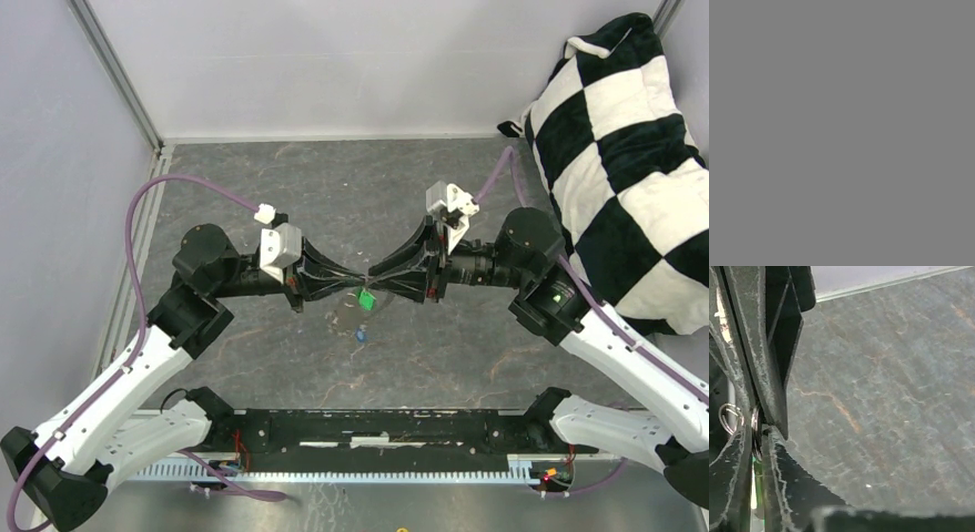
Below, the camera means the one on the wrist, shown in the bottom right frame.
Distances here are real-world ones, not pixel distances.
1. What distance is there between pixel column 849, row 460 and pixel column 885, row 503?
Just about 2.8 in.
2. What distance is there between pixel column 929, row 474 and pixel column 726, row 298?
Just about 16.5 in.
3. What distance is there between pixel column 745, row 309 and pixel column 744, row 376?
Just about 1.0 in.
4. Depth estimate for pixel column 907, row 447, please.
Its depth is about 21.6 in.
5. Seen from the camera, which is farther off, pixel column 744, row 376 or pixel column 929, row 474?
Probably pixel column 929, row 474.
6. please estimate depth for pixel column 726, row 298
The depth is 6.0 in.
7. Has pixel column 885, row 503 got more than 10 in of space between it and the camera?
yes
